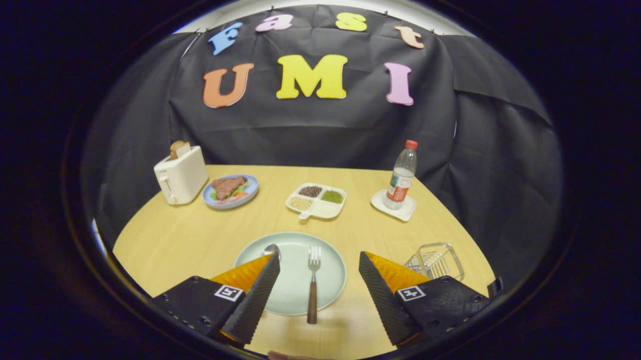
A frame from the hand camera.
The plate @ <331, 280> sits 9.3 inches from the camera.
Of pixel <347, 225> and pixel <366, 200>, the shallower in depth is pixel <347, 225>.
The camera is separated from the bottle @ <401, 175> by 16.0 inches.
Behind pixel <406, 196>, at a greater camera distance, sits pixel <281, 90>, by 5.4 inches.
